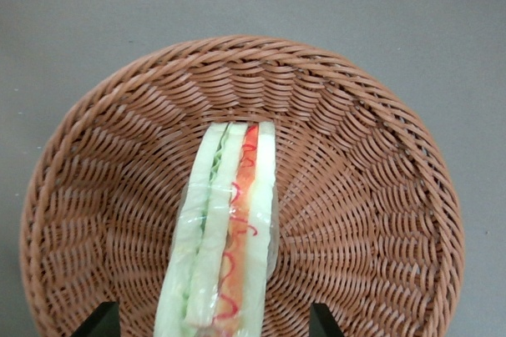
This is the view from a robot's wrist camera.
How far away along the pointing direction is the reddish-brown wicker basket located at (371, 208) from the gripper fingertips, in mm?
=> 90 mm ahead.
To point the jaws dead-on at the sandwich located at (223, 250), how much should they move horizontally and vertically in the tool frame, in mm?
=> It needs 3 mm right and 29 mm up.
pointing at the reddish-brown wicker basket located at (371, 208): required horizontal and vertical move
Give it in mm.
=> 113 mm right and 35 mm up should do it.
